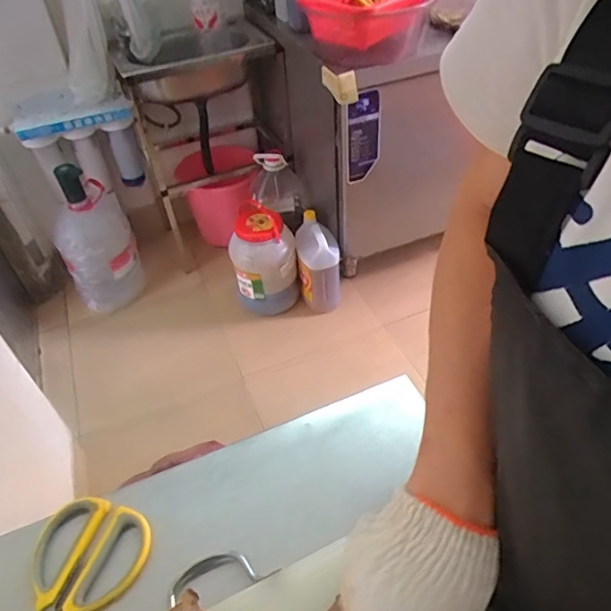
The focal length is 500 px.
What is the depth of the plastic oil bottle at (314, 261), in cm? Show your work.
Edge pixels: (311, 209), (325, 313)
True size: about 35.2 cm
Size in the image = sqrt((325 - 311)^2 + (313 - 209)^2) = 105 px
Distance from the camera = focal length * true size / size in the image = 500 * 35.2 / 105 = 167.6 cm
